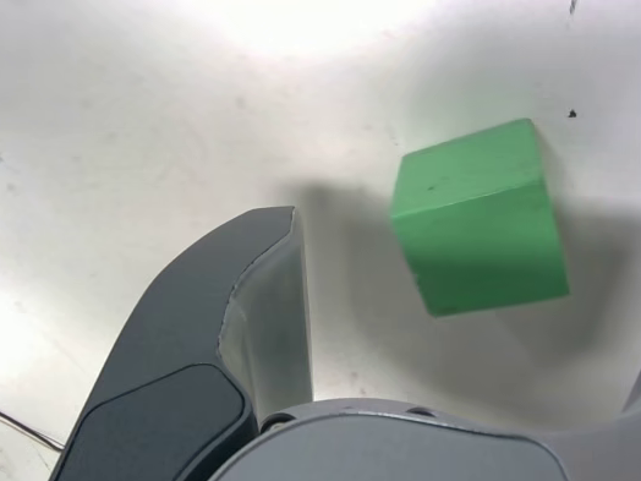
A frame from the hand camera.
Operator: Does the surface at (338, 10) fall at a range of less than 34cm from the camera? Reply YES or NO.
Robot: YES
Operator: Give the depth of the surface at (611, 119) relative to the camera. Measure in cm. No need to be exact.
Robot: 14cm
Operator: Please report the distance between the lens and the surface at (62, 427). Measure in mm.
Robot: 356mm
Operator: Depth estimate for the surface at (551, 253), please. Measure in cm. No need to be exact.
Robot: 13cm
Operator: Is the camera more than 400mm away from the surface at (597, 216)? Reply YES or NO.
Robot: NO
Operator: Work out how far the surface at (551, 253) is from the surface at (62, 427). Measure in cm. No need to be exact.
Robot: 38cm
